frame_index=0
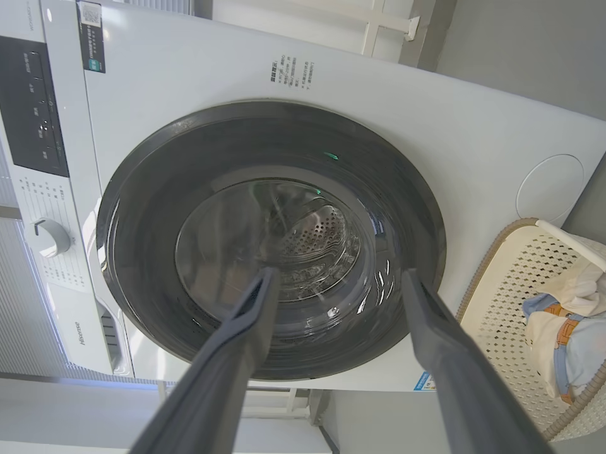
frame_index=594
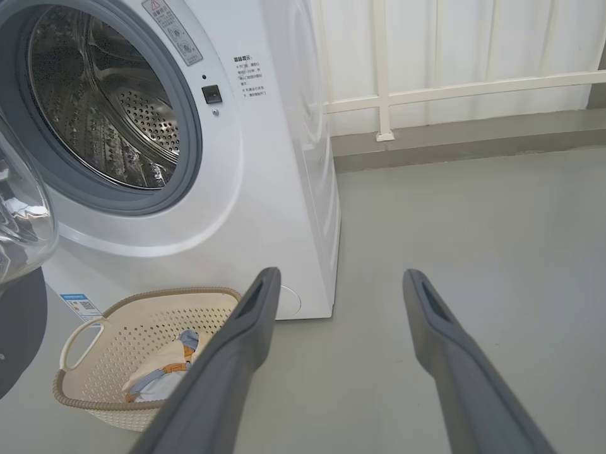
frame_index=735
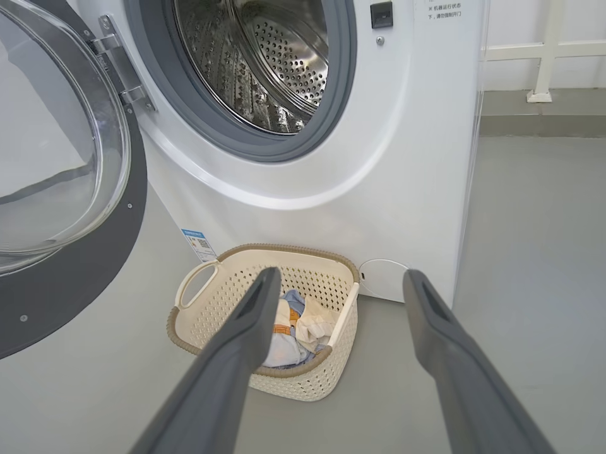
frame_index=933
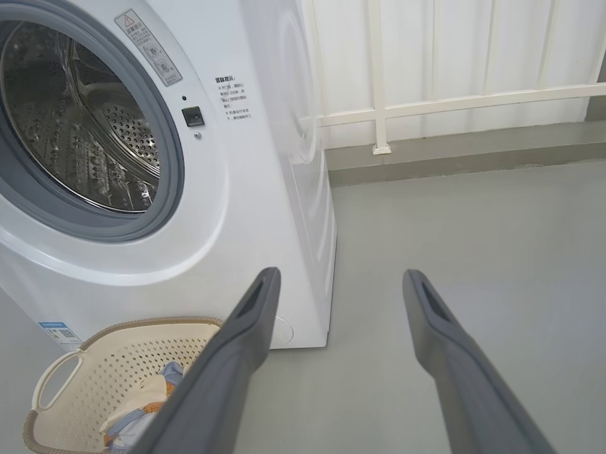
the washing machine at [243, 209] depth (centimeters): 42
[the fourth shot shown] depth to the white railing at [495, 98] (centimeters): 102
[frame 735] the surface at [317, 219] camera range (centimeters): 49
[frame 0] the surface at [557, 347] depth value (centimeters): 36
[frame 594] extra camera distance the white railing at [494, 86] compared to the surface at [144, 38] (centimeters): 67
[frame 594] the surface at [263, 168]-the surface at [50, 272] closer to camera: surface at [263, 168]
